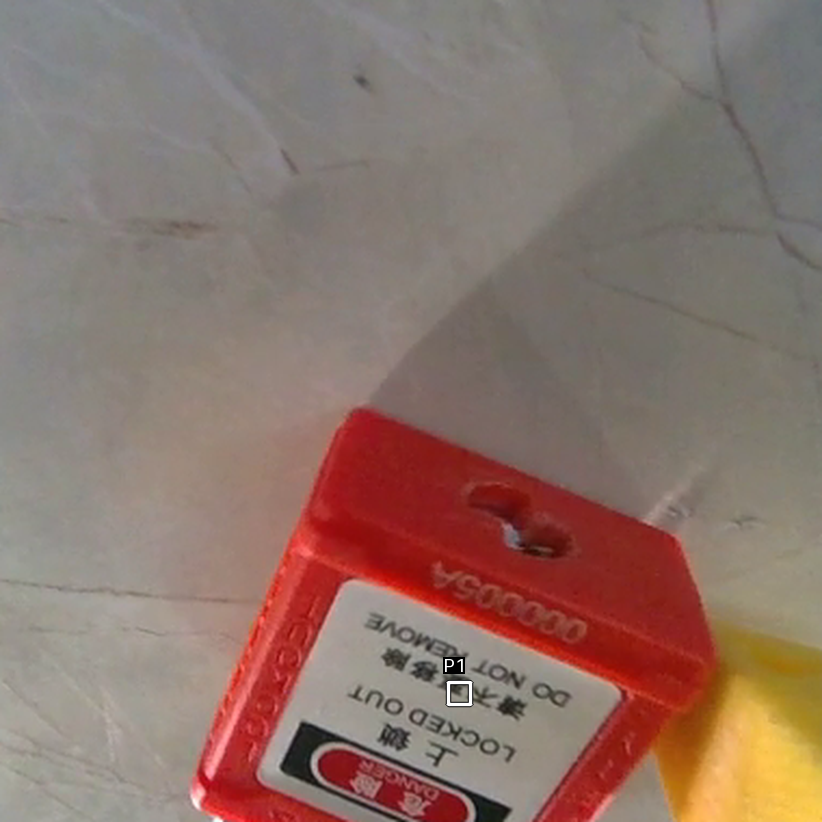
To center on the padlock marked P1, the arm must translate right.
